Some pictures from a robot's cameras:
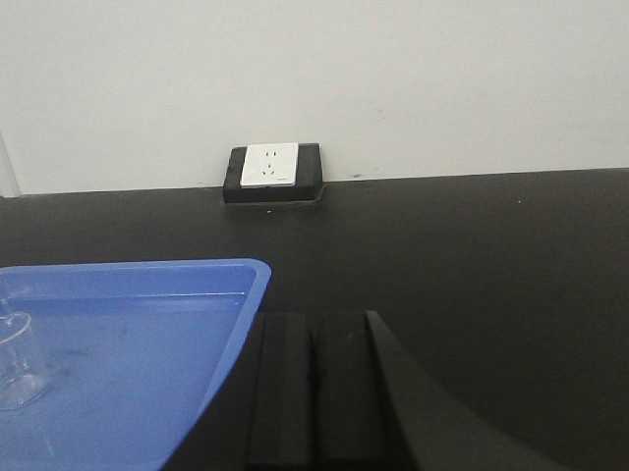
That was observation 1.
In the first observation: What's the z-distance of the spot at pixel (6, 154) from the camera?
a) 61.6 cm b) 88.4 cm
b)
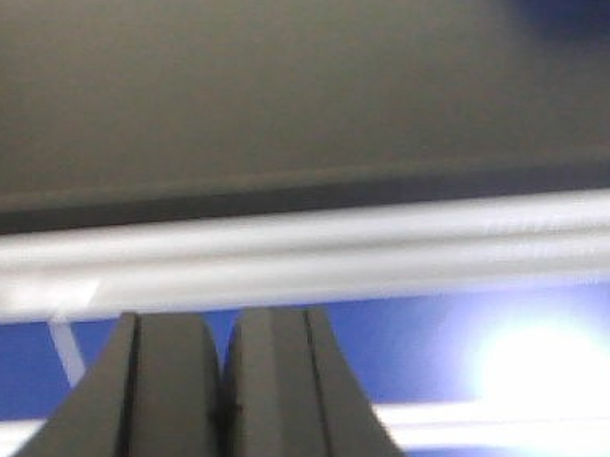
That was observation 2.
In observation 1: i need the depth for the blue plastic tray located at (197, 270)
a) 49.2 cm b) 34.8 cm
a)
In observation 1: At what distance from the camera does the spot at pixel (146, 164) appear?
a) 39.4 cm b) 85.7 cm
b)
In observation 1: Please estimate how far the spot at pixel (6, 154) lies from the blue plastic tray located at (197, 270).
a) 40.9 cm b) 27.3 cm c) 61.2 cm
c)
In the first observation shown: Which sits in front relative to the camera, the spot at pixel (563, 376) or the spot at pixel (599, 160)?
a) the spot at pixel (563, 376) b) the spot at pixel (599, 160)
a)
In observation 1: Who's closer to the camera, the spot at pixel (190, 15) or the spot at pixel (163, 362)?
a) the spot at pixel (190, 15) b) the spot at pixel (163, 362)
b)
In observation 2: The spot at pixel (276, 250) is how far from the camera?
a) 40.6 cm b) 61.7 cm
a)
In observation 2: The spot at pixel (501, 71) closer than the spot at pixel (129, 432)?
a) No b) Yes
a)
